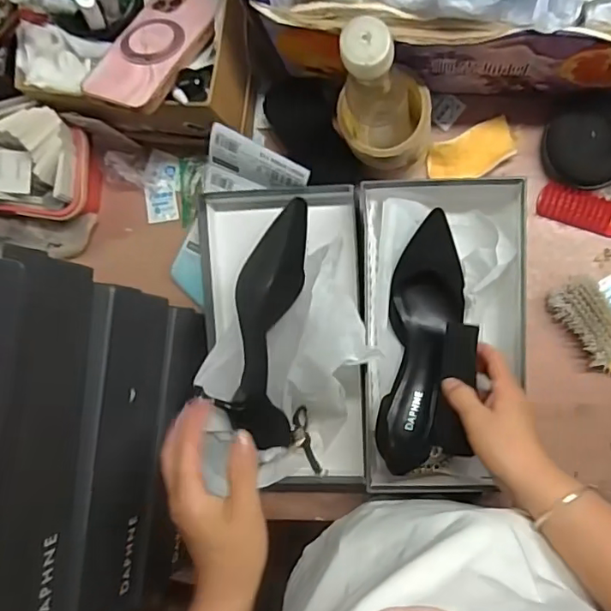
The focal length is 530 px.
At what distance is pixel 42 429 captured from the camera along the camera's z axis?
395mm

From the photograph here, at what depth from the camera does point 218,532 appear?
0.381 meters

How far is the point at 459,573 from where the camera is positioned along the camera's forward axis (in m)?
0.313

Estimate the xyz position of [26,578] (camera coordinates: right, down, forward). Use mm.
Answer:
(-189, 195, 397)

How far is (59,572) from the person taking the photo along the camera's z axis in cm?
43.7

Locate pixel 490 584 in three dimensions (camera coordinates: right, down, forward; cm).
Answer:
(11.8, 17.8, 30.3)

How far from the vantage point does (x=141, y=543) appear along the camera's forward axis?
53.0cm

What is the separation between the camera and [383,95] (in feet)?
1.582

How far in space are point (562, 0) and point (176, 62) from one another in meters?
0.332

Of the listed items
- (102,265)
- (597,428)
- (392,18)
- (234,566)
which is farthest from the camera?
(102,265)

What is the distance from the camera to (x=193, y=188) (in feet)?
2.120

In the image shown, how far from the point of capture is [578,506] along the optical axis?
13.86 inches

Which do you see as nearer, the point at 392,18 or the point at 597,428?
the point at 392,18

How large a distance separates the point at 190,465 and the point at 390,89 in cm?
35.0

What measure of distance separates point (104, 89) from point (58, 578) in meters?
0.413

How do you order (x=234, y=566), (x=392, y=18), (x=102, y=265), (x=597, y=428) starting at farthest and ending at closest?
(x=102, y=265)
(x=597, y=428)
(x=392, y=18)
(x=234, y=566)

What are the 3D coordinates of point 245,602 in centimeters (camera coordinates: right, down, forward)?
(-4.0, 21.8, 37.9)

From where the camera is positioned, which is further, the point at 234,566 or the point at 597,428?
the point at 597,428

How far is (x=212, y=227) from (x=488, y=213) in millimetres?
295

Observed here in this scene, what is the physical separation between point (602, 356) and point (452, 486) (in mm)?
206

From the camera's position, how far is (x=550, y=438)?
53.4 cm

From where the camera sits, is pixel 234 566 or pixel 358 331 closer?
pixel 234 566

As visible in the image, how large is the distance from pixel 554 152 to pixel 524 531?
384 millimetres
